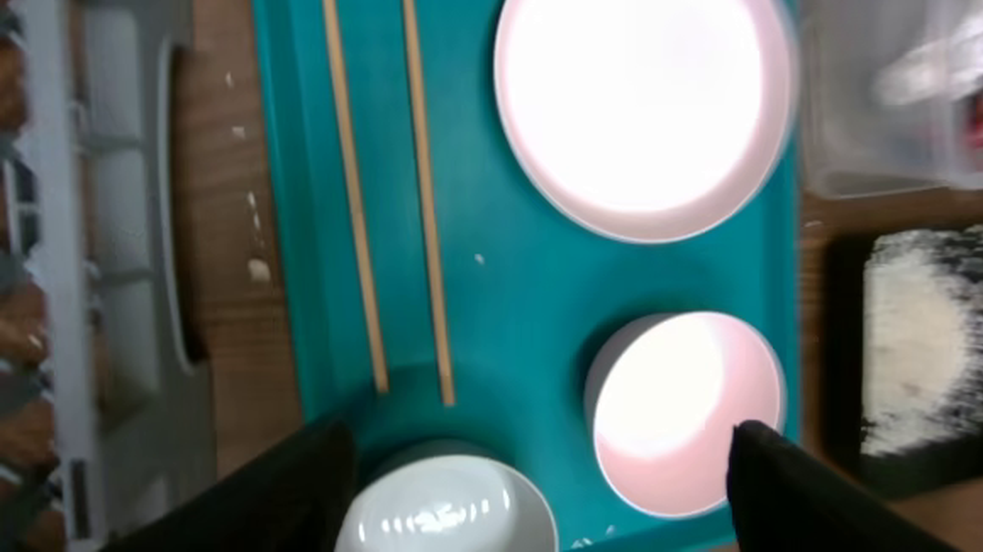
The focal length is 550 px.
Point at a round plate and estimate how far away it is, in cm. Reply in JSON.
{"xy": [646, 58], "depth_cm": 32.2}
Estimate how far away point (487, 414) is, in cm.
32.3
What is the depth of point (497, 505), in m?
0.32
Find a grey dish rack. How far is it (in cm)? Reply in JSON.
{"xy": [133, 441], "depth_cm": 20.8}
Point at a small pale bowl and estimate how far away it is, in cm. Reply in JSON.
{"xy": [683, 375], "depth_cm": 34.5}
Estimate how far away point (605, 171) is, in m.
0.32
